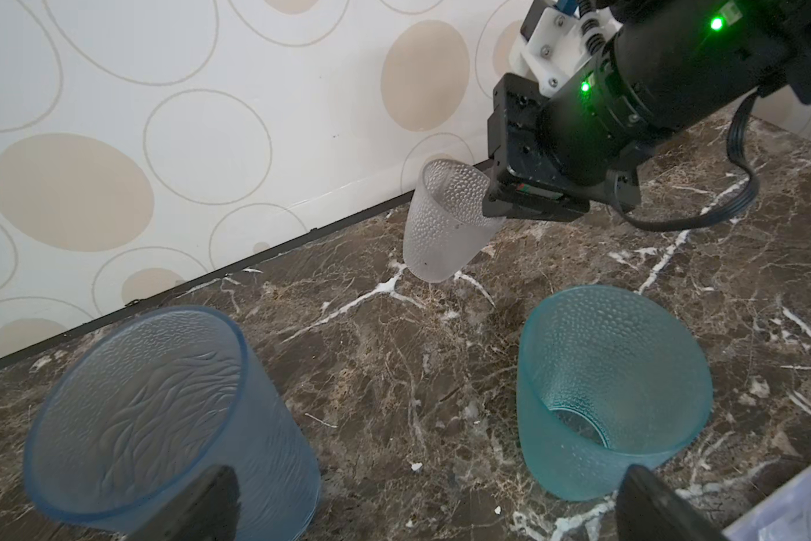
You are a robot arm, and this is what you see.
If this photo were rotated a quarter turn counterclockwise, would the teal tumbler @ (x=614, y=389) end up below or above the blue tumbler @ (x=166, y=404)? -> above
After img = np.fliplr(img), which side of the blue tumbler @ (x=166, y=404) is the teal tumbler @ (x=614, y=389) on, left or right? -> left
